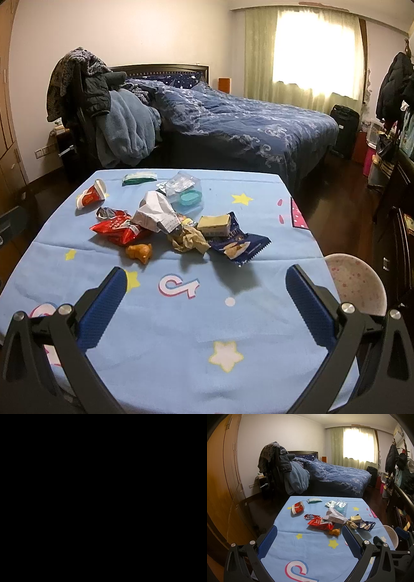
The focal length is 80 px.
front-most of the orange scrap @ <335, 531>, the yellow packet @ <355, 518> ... the orange scrap
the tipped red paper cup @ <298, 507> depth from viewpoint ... 41.0 centimeters
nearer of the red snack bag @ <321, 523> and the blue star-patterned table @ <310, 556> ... the blue star-patterned table
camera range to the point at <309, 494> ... 105.3 centimeters
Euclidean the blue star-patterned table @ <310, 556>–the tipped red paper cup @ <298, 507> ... 25.2 centimeters
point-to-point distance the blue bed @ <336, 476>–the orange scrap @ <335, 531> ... 75.0 centimeters
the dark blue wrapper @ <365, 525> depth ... 26.8 centimeters
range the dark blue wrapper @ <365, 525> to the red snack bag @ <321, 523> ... 20.0 centimeters
